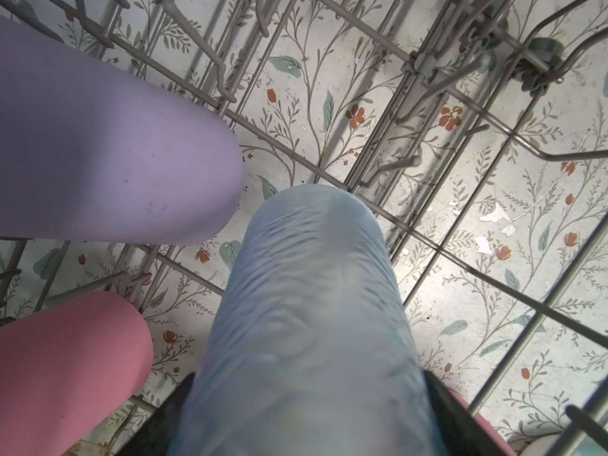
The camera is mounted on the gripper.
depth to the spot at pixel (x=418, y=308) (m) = 0.244
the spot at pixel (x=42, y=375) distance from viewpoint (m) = 0.139
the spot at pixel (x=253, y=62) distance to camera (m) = 0.219
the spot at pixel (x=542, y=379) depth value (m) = 0.251
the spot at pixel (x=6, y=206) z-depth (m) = 0.082
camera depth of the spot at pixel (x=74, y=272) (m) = 0.246
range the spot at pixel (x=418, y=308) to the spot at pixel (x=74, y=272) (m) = 0.302
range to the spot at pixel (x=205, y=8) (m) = 0.214
